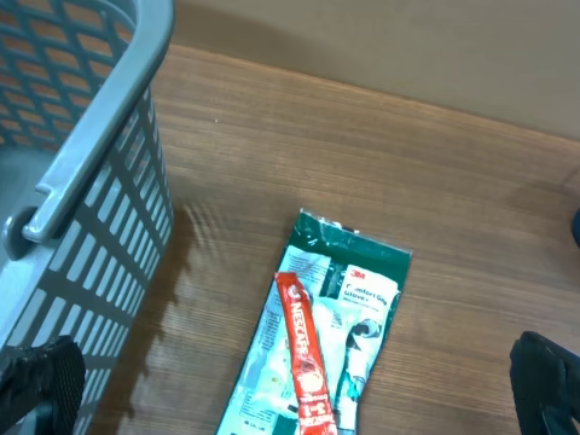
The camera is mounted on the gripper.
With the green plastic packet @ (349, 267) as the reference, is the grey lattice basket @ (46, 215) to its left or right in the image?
left
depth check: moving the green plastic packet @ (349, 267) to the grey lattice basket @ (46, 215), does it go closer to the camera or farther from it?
closer
